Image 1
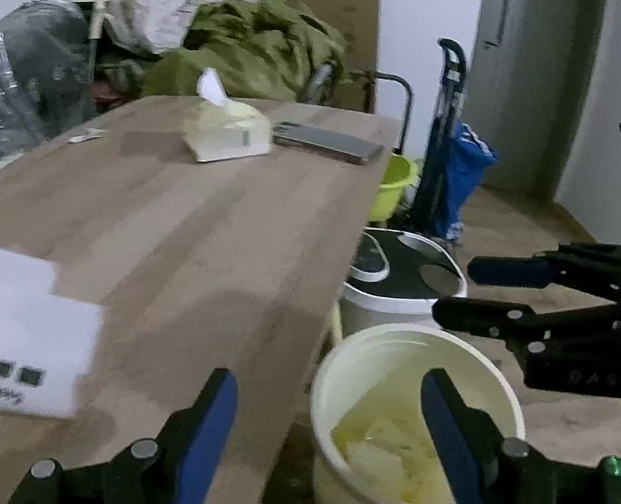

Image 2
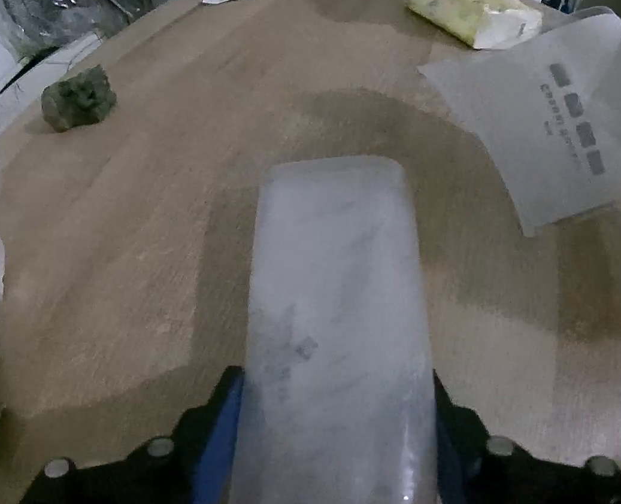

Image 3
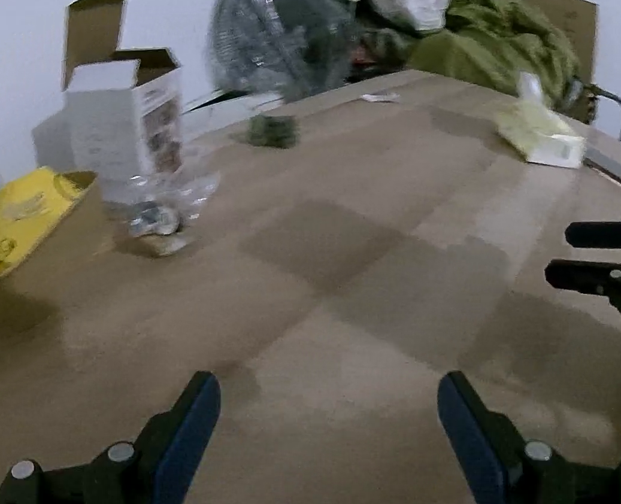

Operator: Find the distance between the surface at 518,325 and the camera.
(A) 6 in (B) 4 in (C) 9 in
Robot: C
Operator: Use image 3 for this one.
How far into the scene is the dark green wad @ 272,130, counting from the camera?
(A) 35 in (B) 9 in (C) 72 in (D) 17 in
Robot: D
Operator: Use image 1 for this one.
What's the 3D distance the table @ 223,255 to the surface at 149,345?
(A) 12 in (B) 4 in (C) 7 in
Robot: B
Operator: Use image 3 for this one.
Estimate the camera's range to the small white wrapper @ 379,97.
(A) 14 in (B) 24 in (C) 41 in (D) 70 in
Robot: B
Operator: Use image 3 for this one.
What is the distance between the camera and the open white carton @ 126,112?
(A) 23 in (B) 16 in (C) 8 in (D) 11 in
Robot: D
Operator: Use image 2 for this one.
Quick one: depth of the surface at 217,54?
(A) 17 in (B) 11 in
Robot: B
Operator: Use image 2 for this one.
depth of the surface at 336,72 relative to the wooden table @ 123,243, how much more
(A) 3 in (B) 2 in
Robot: A
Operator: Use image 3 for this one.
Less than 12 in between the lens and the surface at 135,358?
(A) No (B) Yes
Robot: B
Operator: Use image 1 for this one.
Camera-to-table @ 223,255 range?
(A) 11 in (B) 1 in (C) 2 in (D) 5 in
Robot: A
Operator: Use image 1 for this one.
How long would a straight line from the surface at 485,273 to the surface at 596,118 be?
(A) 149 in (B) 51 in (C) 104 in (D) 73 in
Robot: C
